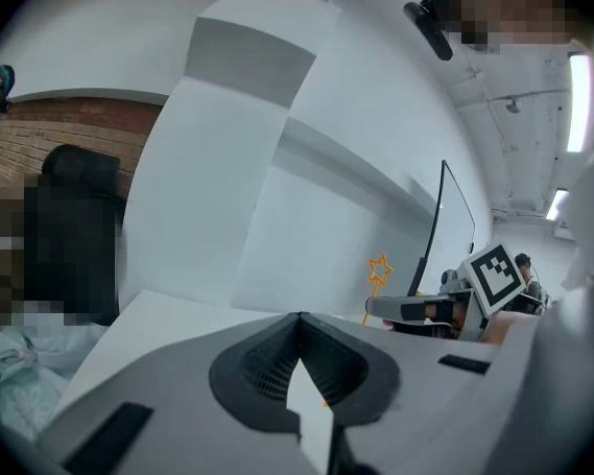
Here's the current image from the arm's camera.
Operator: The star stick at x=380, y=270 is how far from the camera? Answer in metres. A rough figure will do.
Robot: It's 0.99 m away.
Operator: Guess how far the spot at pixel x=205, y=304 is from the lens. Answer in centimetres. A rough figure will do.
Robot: Roughly 45 cm from the viewpoint.
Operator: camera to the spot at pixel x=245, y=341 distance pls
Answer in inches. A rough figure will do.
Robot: Somewhere near 3 in.
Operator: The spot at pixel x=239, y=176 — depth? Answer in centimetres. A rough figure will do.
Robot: 45 cm or so.
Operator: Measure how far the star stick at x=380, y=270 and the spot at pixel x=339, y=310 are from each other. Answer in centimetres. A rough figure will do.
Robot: approx 38 cm
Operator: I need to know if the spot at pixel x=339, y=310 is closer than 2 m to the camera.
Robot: Yes.
